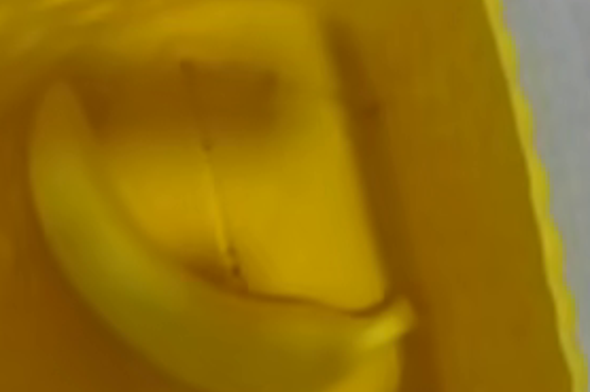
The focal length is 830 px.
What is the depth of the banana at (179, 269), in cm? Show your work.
Actual span ≈ 14.1 cm
Endpoints: (30, 175), (345, 375)
Span in pixels = √((345 − 30)² + (375 − 175)²) = 373 px
Distance = focal length × actual span / span in pixels = 830 × 14.1 / 373 = 31.4 cm
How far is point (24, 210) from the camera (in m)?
0.306
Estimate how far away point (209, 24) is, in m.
0.297
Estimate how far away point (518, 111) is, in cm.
16.7
